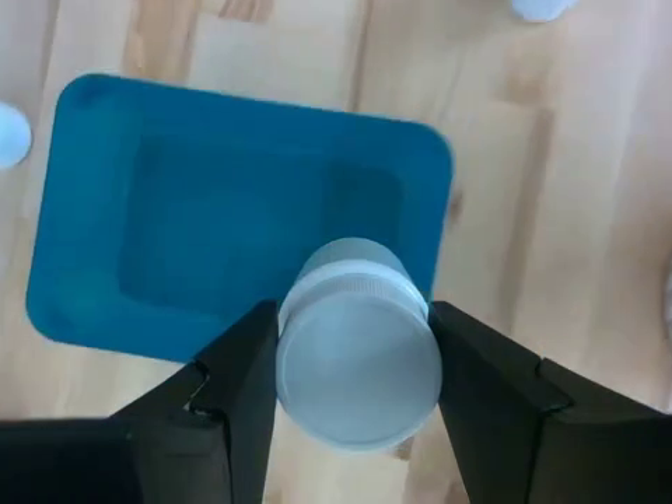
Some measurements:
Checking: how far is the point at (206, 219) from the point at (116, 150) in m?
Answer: 0.063 metres
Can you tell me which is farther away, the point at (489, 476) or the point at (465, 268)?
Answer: the point at (465, 268)
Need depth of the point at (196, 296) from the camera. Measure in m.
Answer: 0.274 metres
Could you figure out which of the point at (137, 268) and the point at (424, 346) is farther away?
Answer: the point at (137, 268)
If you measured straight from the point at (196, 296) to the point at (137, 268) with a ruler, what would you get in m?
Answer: 0.040 metres
